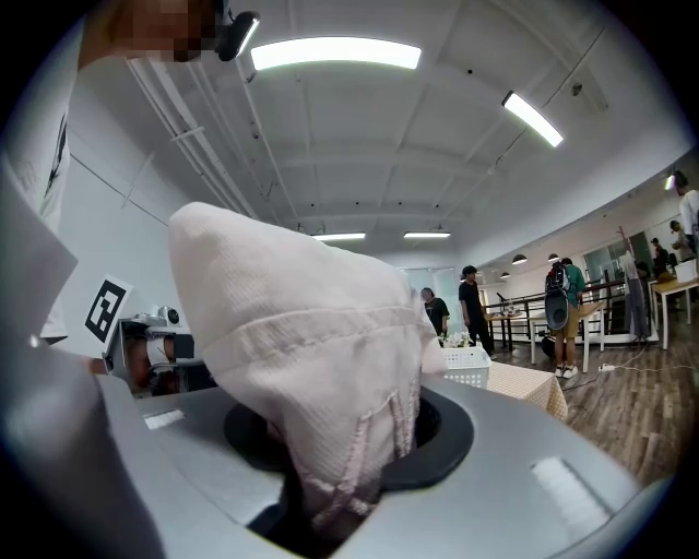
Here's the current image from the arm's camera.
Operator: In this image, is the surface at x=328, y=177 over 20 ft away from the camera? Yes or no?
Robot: no
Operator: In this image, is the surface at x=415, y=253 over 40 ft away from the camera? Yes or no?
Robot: no
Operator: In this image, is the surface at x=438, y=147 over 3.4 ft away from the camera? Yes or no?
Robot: yes
